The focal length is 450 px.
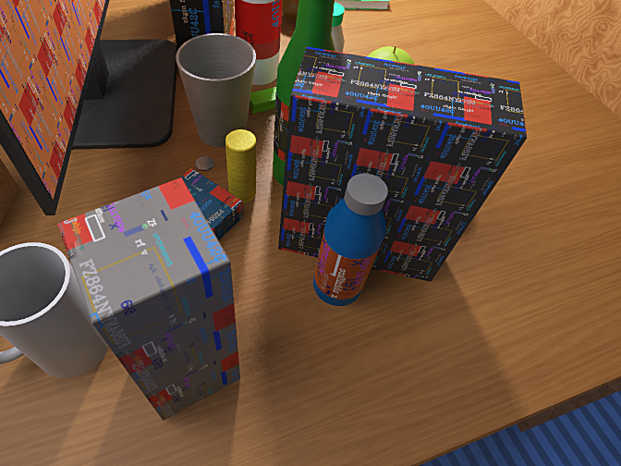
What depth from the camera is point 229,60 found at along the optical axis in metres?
0.524

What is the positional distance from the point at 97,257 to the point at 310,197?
0.690 feet

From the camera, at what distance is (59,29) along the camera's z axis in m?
0.404

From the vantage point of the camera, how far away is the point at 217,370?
1.124 ft

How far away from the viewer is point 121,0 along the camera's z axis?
0.720 metres

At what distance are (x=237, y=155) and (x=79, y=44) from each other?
21.2 centimetres

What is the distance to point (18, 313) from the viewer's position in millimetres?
352

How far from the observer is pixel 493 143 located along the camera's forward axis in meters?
0.317

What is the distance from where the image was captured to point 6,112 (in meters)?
0.302

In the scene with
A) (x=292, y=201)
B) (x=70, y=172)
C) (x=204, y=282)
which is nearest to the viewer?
(x=204, y=282)

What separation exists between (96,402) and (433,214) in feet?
1.069

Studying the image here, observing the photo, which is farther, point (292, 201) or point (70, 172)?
point (70, 172)

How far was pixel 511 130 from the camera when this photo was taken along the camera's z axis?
311 millimetres

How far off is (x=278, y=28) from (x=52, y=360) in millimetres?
464

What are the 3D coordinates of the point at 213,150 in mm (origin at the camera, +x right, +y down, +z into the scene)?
(-121, -102, 546)

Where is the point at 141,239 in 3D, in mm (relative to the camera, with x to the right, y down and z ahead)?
(-89, 4, 230)

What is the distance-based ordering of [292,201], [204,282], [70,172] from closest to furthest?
1. [204,282]
2. [292,201]
3. [70,172]

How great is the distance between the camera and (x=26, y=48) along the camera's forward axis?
335 mm

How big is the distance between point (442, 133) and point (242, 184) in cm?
22.7

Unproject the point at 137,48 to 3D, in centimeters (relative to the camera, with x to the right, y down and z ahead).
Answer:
(-25.2, -26.8, 63.4)

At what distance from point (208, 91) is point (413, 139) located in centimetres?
24.5

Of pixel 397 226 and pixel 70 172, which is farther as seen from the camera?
pixel 70 172
